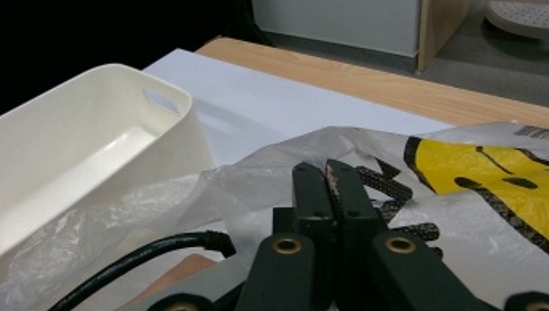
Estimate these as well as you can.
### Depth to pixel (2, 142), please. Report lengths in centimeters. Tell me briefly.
37.6 centimetres or so.

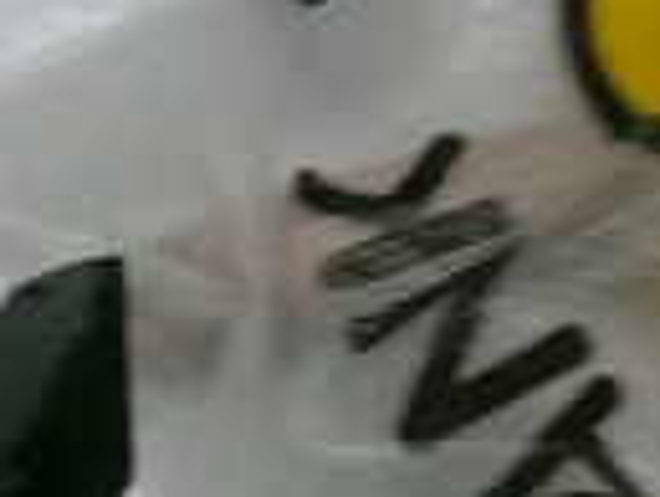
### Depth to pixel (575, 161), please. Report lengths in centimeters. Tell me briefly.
16.9 centimetres or so.

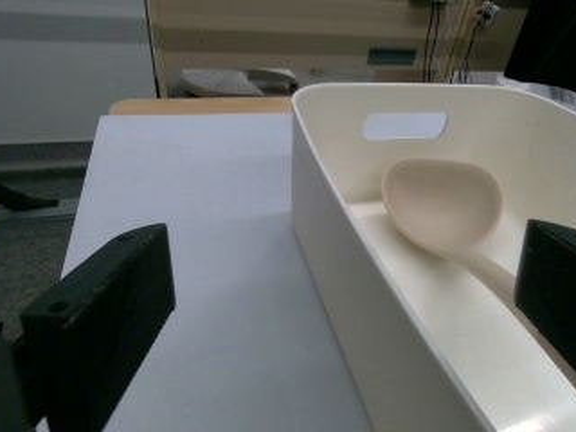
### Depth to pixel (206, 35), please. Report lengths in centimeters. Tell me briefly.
132.8 centimetres or so.

